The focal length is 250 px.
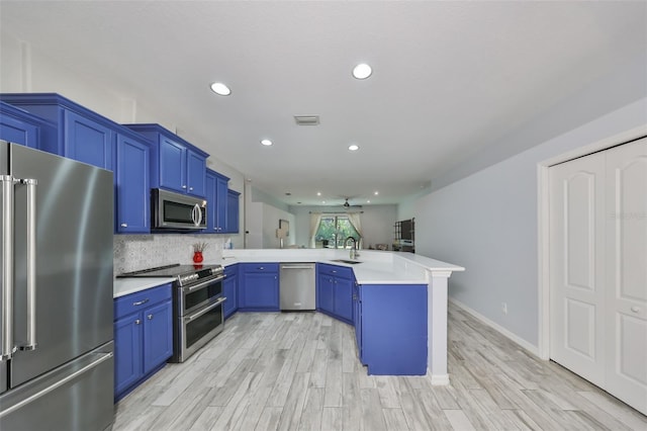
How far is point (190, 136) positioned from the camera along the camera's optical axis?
3.44 meters

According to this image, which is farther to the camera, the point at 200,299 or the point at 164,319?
the point at 200,299

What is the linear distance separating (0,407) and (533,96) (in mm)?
4129

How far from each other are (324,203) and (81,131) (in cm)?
922

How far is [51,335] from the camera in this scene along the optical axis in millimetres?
1306

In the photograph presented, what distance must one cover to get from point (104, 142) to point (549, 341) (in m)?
4.62

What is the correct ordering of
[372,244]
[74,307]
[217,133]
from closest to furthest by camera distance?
1. [74,307]
2. [217,133]
3. [372,244]

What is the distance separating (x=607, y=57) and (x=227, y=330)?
4653 mm

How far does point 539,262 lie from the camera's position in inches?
106

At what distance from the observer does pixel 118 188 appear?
221 cm

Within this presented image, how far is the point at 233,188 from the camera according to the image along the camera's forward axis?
5223mm

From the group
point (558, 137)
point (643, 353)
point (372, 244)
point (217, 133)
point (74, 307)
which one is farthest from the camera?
point (372, 244)

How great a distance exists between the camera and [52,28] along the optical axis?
63.2 inches

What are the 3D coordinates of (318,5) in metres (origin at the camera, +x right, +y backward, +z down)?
(-0.03, -1.41, -1.18)

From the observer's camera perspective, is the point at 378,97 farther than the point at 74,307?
Yes

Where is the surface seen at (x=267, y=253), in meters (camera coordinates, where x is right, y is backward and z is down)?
(-1.09, -4.85, 0.73)

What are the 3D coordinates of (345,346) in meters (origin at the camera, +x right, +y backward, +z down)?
(0.25, -2.93, 1.53)

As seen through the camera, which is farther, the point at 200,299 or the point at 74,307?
the point at 200,299

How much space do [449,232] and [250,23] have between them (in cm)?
458

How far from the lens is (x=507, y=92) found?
228 cm

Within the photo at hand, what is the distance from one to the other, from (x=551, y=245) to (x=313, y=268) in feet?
10.1

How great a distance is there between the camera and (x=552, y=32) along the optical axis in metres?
1.59

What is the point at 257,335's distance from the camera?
129 inches
